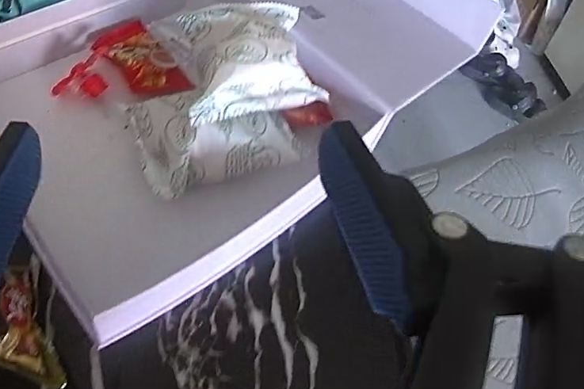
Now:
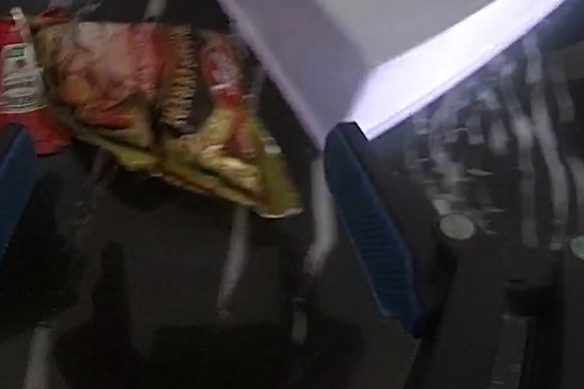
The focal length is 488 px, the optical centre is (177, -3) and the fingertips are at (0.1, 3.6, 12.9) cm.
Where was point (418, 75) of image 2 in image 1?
[154, 301]
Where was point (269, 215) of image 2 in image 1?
[49, 388]
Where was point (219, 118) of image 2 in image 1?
[11, 334]
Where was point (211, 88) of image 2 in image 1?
[6, 316]
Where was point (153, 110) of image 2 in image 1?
out of view
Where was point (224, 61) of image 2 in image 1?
[16, 295]
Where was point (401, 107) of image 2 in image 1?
[146, 316]
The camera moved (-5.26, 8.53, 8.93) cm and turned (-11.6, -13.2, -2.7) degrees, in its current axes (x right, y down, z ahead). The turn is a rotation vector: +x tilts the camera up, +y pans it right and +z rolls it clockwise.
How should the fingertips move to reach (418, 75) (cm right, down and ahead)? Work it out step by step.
In image 1: (154, 301)
Lens distortion: too large to triangulate
Depth by eye ≈ 14.9 cm
Right of the camera ≈ 8.1 cm
Down from the camera ≈ 2.6 cm
Offset = (right, down, depth) - fingertips = (8.1, 2.6, 14.9) - (0.1, 3.6, 12.9) = (8.0, -1.0, 2.0) cm
Between the fingers? no
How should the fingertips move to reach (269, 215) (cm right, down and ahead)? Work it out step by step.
In image 1: (49, 388)
Lens distortion: too large to triangulate
Depth by eye ≈ 13.5 cm
Right of the camera ≈ 2.8 cm
Down from the camera ≈ 6.6 cm
Offset = (right, down, depth) - fingertips = (2.8, 6.6, 13.5) - (0.1, 3.6, 12.9) = (2.7, 3.0, 0.6) cm
Between the fingers? no
